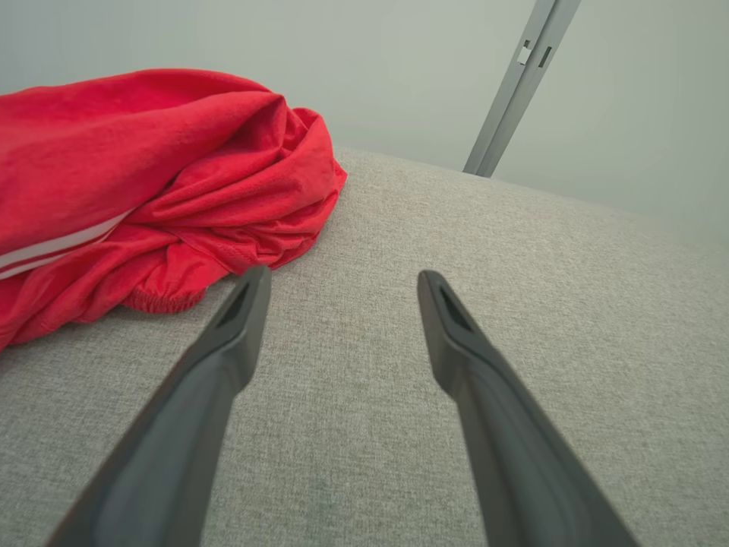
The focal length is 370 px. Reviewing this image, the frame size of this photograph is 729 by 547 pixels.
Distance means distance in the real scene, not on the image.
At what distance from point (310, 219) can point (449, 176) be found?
233 millimetres

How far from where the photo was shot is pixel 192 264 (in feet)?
0.608

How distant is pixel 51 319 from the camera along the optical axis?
0.155 m

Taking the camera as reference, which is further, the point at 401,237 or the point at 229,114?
the point at 401,237

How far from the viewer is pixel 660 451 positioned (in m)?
0.218

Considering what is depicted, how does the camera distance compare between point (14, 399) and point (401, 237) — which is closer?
point (14, 399)

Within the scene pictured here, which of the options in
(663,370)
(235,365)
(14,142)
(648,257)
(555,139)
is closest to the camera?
(235,365)

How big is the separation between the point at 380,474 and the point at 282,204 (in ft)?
0.479

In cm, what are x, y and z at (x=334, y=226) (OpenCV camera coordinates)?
(-2.4, -3.7, 28.9)

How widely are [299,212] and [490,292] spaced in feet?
0.490

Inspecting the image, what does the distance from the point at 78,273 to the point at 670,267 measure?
0.479m

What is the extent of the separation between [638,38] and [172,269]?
2.687 feet

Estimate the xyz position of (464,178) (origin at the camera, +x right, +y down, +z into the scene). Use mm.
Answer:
(110, -106, 422)

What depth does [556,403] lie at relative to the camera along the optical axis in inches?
8.77

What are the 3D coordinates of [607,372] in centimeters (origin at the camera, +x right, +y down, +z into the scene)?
(15.5, 6.3, 24.9)

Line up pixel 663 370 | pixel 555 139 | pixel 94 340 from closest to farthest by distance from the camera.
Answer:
pixel 94 340
pixel 663 370
pixel 555 139

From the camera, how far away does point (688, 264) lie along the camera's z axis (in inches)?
15.30

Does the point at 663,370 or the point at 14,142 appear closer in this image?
the point at 14,142

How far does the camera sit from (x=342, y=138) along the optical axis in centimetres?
66.9

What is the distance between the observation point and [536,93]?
0.681 meters

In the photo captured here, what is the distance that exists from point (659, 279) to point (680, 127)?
58.9cm

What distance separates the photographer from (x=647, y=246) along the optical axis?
1.301ft

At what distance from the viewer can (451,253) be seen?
0.987 feet
